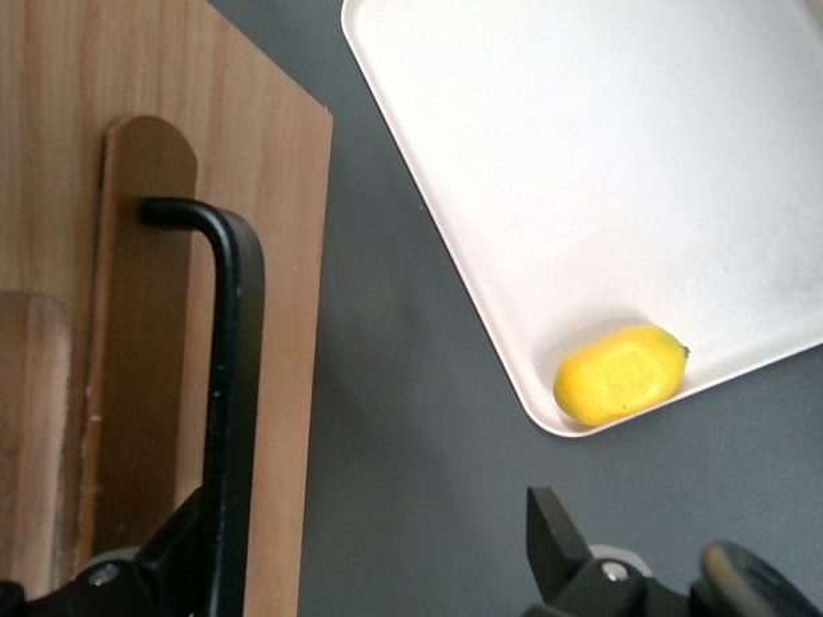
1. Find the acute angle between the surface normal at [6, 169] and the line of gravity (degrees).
88
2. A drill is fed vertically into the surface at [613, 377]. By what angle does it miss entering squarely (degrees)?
7
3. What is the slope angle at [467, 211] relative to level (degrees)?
0
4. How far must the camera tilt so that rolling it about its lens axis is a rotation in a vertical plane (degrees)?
72
